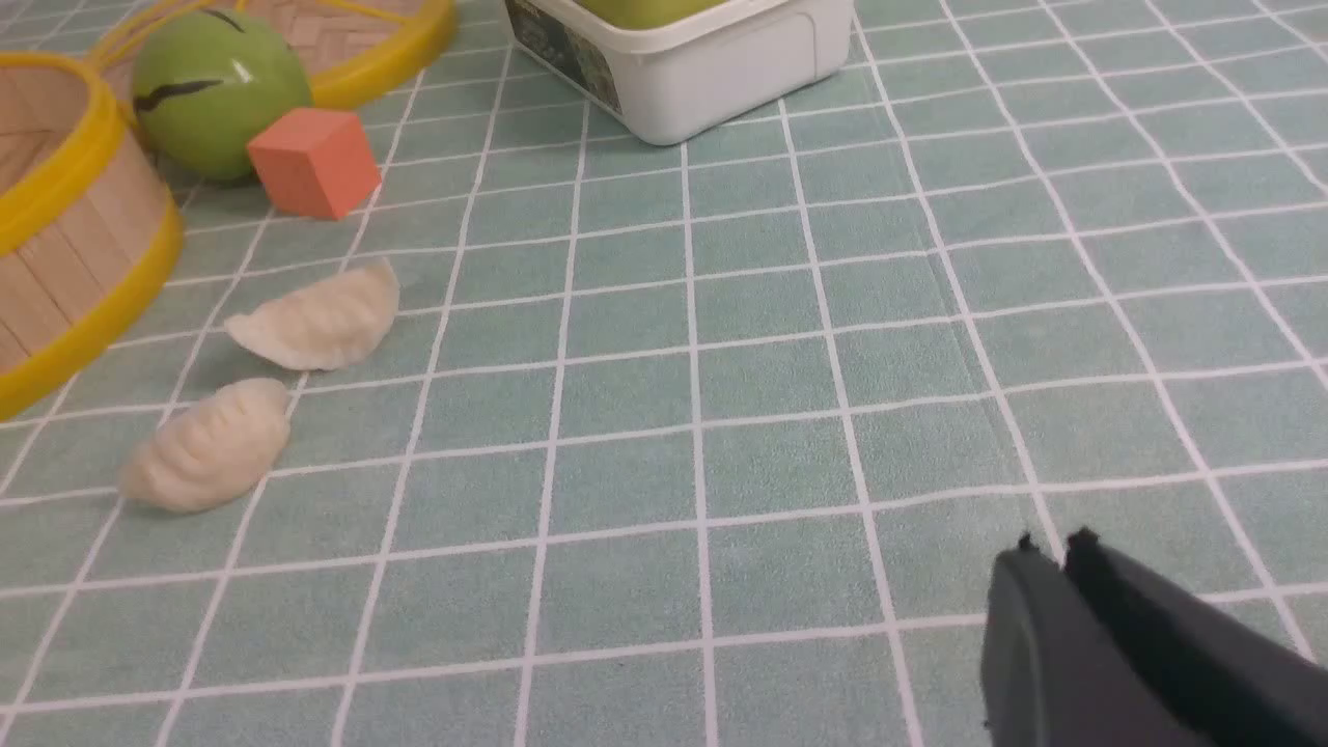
The z-distance from the camera to the dumpling seen at column 210, row 452 is 31.1 cm.
The span of the dumpling seen at column 210, row 452 from edge to edge is 3.3 cm.
